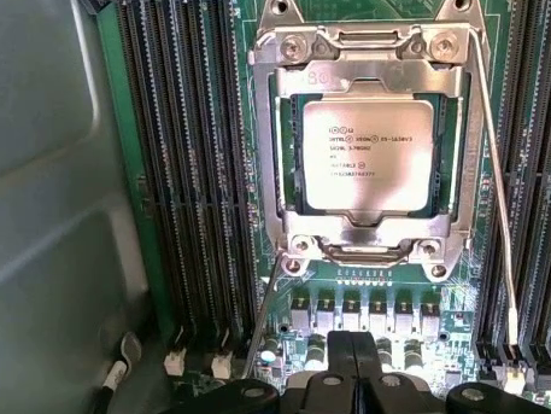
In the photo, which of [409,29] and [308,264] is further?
[308,264]

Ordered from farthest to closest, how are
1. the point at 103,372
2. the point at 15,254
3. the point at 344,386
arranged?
1. the point at 103,372
2. the point at 15,254
3. the point at 344,386

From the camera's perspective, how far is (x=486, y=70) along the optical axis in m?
0.14

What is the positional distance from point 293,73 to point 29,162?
0.271 ft

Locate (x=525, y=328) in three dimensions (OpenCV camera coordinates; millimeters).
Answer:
(97, 47, 176)

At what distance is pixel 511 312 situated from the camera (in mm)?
169

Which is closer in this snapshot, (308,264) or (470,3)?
(470,3)

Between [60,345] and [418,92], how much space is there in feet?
0.47

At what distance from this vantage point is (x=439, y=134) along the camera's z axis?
0.497 feet

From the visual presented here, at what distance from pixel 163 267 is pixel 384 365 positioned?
100mm

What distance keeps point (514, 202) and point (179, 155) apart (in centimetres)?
11.9

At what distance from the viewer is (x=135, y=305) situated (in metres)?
0.21

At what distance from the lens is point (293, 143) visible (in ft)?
0.54

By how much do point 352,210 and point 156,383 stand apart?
0.12 meters

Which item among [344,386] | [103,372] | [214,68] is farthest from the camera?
[103,372]

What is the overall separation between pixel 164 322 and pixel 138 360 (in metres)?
0.02

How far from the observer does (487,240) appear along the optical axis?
16.6cm

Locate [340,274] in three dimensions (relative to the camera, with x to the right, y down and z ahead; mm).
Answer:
(26, 27, 186)

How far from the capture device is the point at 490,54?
0.14m

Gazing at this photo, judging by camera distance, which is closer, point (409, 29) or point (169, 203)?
point (409, 29)

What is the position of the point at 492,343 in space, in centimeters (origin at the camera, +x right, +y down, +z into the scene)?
(8.6, 5.4, 18.0)

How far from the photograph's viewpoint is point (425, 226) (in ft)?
0.53

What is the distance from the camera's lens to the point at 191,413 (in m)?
0.09
